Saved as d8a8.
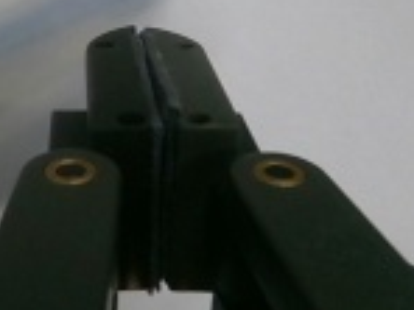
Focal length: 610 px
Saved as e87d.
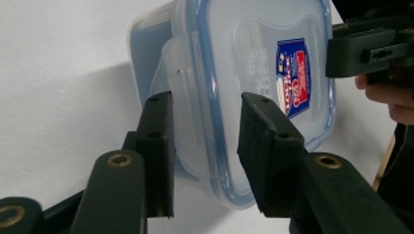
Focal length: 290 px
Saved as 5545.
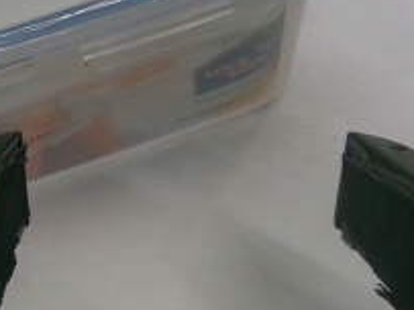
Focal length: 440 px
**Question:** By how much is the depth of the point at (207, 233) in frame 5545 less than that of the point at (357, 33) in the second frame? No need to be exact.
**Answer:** 3 cm

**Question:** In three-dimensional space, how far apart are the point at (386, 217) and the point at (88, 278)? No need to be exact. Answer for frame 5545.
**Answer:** Roughly 9 cm

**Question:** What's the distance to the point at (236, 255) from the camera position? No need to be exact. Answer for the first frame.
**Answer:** Roughly 8 cm

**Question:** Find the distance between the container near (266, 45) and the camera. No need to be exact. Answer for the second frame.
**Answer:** Roughly 12 cm

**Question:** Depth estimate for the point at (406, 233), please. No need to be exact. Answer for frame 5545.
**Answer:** Roughly 8 cm

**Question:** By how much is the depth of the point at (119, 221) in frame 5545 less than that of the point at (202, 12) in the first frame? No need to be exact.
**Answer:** 5 cm

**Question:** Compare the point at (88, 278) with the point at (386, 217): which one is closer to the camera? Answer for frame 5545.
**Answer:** The point at (386, 217)

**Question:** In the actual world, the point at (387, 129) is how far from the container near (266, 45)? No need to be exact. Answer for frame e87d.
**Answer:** Roughly 36 cm

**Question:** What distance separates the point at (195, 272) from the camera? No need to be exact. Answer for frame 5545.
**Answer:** Roughly 14 cm

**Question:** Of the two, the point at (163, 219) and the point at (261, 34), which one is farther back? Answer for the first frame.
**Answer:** The point at (261, 34)

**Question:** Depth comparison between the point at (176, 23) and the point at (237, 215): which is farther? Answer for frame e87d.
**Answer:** The point at (237, 215)

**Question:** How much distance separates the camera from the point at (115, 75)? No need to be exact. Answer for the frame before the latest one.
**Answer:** Roughly 15 cm

